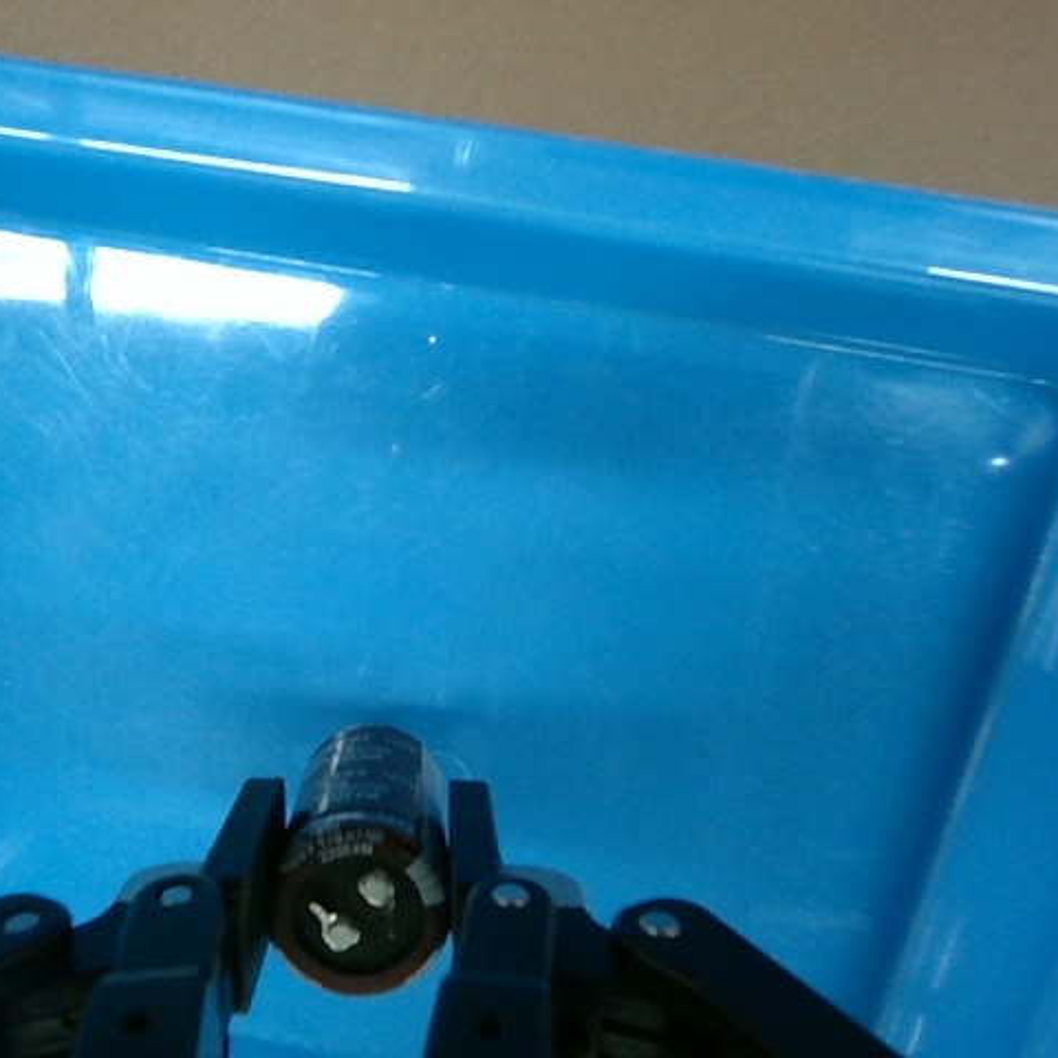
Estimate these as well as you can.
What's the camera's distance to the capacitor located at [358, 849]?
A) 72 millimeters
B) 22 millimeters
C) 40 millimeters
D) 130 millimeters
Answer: D) 130 millimeters
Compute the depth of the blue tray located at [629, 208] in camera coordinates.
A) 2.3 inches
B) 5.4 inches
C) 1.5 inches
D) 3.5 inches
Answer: B) 5.4 inches
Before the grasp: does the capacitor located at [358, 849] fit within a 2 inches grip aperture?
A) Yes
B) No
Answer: A) Yes
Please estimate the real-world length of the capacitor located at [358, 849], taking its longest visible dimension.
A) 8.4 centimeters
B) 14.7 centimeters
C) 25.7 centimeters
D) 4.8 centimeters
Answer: D) 4.8 centimeters
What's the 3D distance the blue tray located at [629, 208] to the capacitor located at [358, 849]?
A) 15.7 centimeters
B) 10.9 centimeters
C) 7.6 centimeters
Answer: B) 10.9 centimeters
